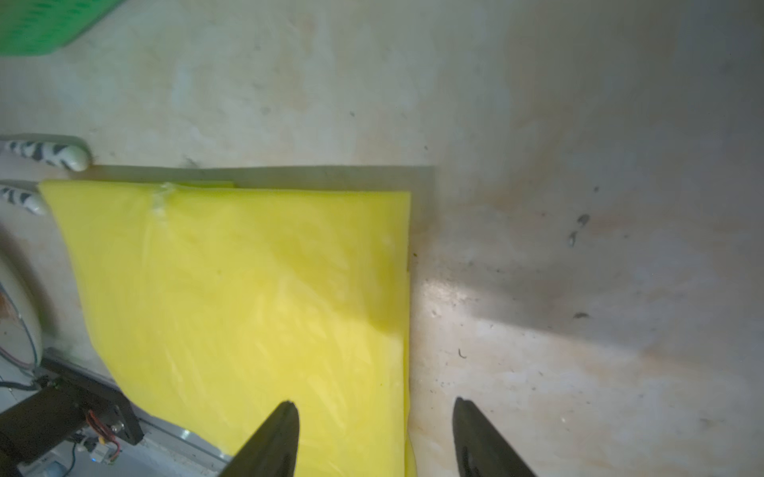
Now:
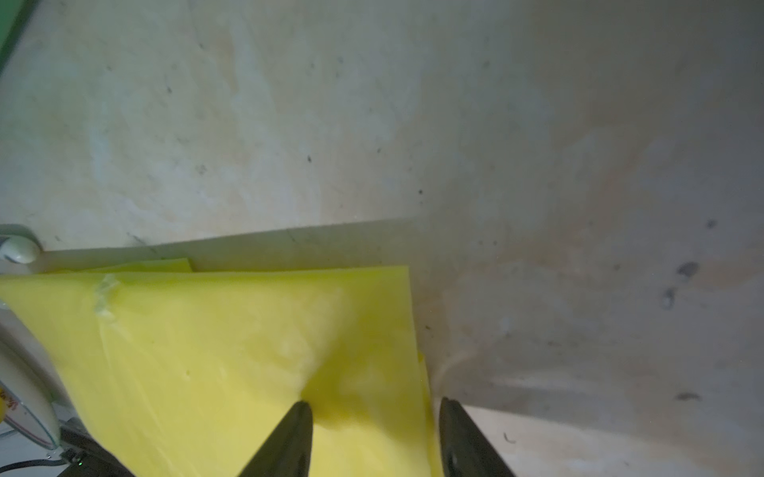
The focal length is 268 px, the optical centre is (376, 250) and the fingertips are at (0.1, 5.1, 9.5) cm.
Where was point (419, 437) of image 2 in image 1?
[398, 331]
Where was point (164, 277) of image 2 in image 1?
[215, 189]
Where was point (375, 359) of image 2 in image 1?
[375, 264]
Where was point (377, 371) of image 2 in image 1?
[375, 274]
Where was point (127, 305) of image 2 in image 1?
[180, 207]
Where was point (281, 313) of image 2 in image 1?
[312, 222]
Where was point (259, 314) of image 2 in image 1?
[295, 221]
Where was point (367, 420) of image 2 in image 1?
[359, 315]
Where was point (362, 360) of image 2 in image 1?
[364, 264]
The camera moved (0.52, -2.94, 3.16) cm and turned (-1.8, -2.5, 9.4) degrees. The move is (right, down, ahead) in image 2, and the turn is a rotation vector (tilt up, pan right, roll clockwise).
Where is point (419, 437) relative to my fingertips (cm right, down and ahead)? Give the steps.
Match in image 1: (398, 331)
Lens distortion: small
Without the rotation = (398, 331) rotated by (1.8, 2.5, -9.4) degrees = (422, 317)
Parallax in y = 317 - 437 = -120 px
Pixels from centre = 317 - 250 = 67 px
Depth = (focal length * move down - pixels from centre * move ahead) / parallax = (268 * (-2.94) - 67 * 3.16) / (-120) = (-787.92 - 211.72) / (-120) = -999.64 / (-120) = 8.3 cm
Right of the camera: about 1.3 cm
Down from the camera: about 5.4 cm
Offset = (right, down, depth) - fingertips = (1.3, 5.4, 8.3) - (0.1, 5.1, 9.5) = (1.2, 0.3, -1.2) cm
If I closed now, would that point be between the fingertips? yes
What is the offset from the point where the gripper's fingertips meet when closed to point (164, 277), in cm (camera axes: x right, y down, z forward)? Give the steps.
Match in image 1: (215, 189)
Lens distortion: small, but non-square pixels can throw off triangulation
Depth: about 10.6 cm
Right of the camera = (x - centre x) * depth / focal length = (164 - 376) * 10.6 / 268 = -8.4 cm
Down from the camera = (y - centre y) * depth / focal length = (277 - 250) * 10.6 / 268 = 1.1 cm
Offset = (right, down, depth) - fingertips = (-8.4, 1.1, 10.6) - (0.1, 5.1, 9.5) = (-8.5, -4.0, 1.1) cm
If I closed now, would that point be between the fingertips? no
